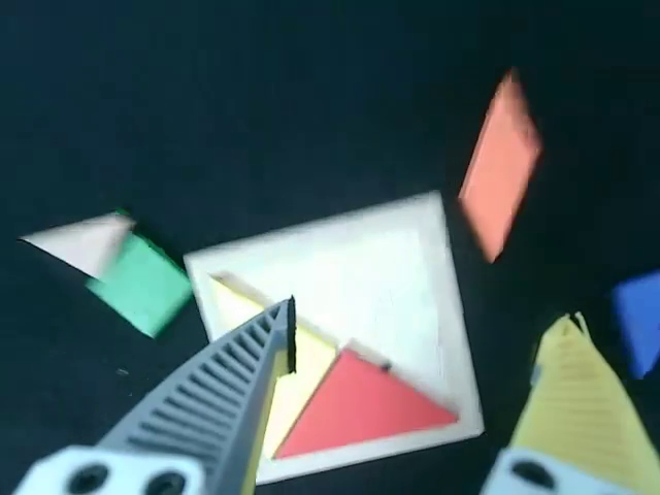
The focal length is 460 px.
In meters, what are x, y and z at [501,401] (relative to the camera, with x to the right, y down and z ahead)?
(0.088, 0.078, 0.238)

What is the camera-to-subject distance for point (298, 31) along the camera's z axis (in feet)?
0.62

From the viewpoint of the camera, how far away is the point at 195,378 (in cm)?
9.6

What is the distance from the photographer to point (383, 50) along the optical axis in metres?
0.19

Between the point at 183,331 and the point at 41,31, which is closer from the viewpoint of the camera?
the point at 41,31

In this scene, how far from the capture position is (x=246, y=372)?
99 mm

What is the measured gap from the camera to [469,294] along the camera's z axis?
224 mm

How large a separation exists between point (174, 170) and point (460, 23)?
5.34 inches

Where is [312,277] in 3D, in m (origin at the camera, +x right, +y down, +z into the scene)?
(-0.008, 0.014, 0.221)

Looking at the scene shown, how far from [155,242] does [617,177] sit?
0.21 m

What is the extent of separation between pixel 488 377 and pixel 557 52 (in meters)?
0.15

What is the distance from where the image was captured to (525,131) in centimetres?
20.5

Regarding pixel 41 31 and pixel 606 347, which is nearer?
pixel 41 31

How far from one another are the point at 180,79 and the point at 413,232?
0.395 feet

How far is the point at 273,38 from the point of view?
0.627 ft

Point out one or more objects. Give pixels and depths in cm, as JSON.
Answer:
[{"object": "pale triangle", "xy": [81, 240], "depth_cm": 21.4}, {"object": "green square", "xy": [145, 288], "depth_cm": 21.8}]

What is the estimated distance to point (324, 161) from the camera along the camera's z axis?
20.6cm
